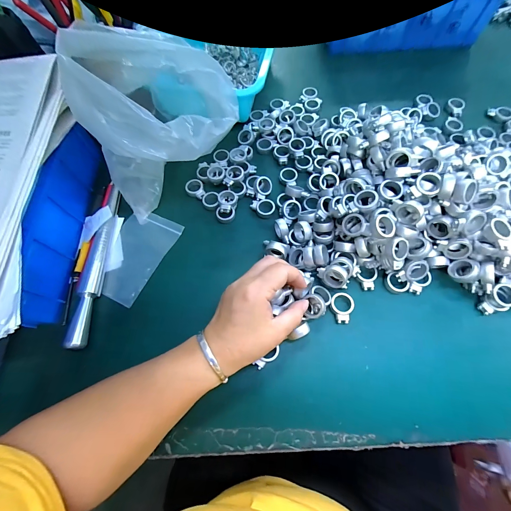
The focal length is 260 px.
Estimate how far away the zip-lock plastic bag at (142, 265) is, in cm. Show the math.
Endpoints: (160, 216), (104, 296)
Real size ≈ 12.8 cm
Size in the image = √((160 - 104)² + (296 - 216)²) = 98 px
Distance = focal length · real size / size in the image = 260 · 12.8 / 98 = 34.0 cm
